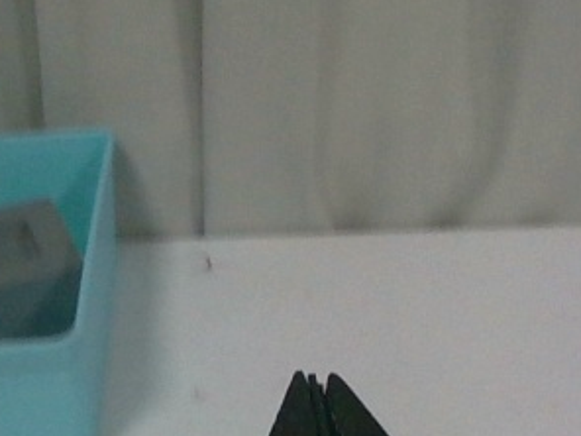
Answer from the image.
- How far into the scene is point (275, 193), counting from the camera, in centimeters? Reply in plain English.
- Point (275, 193) is at a depth of 60.6 cm.
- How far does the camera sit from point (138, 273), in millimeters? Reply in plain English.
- From the lens, point (138, 273) is about 577 mm away.
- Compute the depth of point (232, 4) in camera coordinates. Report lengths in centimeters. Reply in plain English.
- The z-distance from the camera to point (232, 4) is 50.8 cm.
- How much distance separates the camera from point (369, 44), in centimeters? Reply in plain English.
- Point (369, 44) lies at roughly 54.9 cm from the camera.
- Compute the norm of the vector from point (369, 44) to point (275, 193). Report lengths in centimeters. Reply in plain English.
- The distance of point (369, 44) from point (275, 193) is about 13.4 cm.
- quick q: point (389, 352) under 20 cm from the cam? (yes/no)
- No.
